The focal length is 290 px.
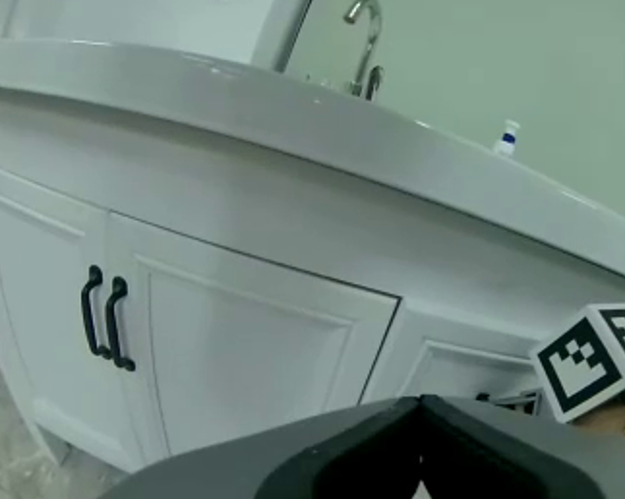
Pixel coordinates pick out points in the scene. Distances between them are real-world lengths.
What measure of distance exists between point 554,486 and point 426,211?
20.9 cm

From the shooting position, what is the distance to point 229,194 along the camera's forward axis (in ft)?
0.807

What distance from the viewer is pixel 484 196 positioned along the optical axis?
0.172m

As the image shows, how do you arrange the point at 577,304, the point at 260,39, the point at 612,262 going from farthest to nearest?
the point at 260,39, the point at 577,304, the point at 612,262

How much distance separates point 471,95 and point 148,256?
81.3 cm

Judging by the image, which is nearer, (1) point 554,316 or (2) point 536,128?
(1) point 554,316

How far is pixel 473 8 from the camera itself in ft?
1.947

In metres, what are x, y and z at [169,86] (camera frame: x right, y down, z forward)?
(-0.104, -0.109, 0.193)

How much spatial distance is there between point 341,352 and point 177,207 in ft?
0.645

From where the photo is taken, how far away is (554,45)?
0.564 meters

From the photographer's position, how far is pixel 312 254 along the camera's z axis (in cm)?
25.0

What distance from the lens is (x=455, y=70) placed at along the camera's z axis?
0.657 metres

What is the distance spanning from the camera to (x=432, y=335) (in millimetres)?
250

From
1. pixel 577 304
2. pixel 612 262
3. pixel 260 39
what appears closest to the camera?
pixel 612 262

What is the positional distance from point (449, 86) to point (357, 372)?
76.1 cm

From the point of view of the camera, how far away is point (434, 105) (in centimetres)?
69.8

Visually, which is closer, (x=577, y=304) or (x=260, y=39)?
(x=577, y=304)

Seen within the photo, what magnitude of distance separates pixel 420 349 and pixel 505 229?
141mm

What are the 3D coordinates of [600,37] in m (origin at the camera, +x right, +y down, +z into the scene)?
(0.829, -0.725, 0.508)

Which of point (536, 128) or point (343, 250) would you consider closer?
point (343, 250)

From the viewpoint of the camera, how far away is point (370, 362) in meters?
0.274

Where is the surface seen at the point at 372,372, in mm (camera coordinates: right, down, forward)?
(55, 125, 279)

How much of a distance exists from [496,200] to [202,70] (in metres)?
0.217
